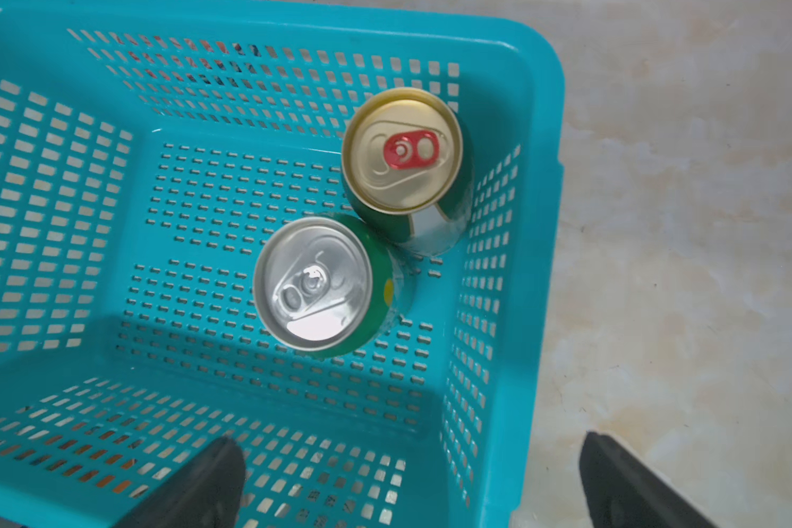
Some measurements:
Question: From this photo, how wide is the green can near 333,281 in cm?
Answer: The width of the green can near 333,281 is 7 centimetres.

Question: Of the two, the basket and the green can near 333,281, which one is farther back?
Answer: Of the basket and the green can near 333,281, the one with the larger depth is the basket.

